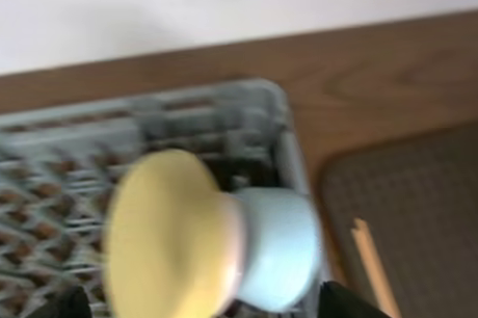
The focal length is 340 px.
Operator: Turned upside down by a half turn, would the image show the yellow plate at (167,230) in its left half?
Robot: No.
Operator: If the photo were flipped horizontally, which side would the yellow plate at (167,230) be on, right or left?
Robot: Right.
